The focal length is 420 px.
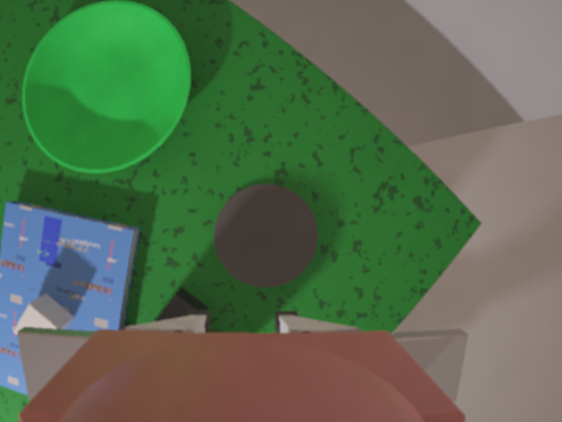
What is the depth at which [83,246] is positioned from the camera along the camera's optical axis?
348 millimetres

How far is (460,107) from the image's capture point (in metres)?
0.591

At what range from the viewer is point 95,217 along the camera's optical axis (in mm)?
368

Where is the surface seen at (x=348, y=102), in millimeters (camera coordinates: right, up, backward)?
(63, 100, -379)

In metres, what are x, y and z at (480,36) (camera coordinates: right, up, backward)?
(0.226, 0.199, -0.416)

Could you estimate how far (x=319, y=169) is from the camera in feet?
1.250

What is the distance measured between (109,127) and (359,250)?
10.12 inches

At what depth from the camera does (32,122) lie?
1.081 feet

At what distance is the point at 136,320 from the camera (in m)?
0.376

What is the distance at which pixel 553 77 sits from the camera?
14.62 inches

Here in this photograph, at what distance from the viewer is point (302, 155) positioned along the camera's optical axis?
1.244 feet
